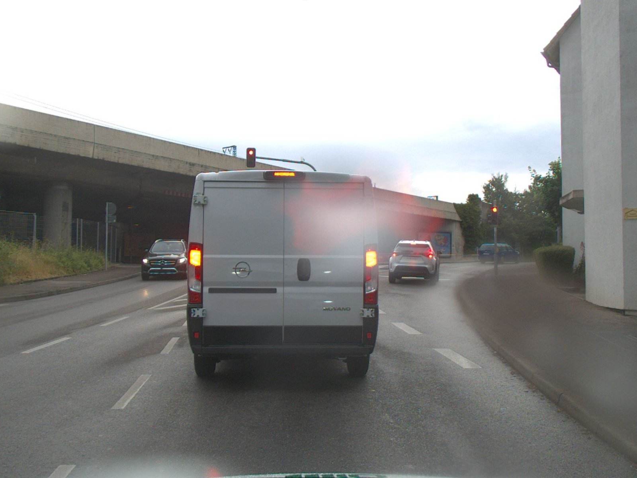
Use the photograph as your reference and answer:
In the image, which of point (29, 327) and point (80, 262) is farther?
point (80, 262)

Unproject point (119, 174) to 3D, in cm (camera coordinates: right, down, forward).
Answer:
(-1207, -373, 3868)

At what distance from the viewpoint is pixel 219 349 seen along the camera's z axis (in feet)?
21.4

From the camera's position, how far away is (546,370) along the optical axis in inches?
288

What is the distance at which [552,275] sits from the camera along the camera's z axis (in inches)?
844

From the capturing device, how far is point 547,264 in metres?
21.3

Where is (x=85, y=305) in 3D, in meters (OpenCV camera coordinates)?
(-5.77, 1.56, 15.78)

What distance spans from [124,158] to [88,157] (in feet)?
7.35

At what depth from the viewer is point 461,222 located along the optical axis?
7371 centimetres

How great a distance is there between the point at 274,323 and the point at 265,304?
0.22 meters

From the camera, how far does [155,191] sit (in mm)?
41032

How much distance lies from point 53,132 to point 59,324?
23.1 metres

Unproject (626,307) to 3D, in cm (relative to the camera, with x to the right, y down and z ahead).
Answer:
(598, 126, 1263)

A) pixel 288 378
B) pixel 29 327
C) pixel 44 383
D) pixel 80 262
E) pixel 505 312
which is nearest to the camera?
pixel 288 378

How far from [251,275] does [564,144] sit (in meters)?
23.4

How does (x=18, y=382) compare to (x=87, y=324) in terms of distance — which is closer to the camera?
(x=18, y=382)

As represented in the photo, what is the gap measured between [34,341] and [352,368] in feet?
19.1

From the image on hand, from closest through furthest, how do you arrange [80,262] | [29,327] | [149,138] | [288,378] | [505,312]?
1. [288,378]
2. [29,327]
3. [505,312]
4. [80,262]
5. [149,138]

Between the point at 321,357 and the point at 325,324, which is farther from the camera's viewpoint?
the point at 321,357

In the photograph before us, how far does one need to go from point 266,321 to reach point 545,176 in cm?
3021

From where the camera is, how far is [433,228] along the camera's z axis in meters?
72.6

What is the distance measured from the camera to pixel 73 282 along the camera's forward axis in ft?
75.3

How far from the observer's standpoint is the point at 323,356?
24.4ft
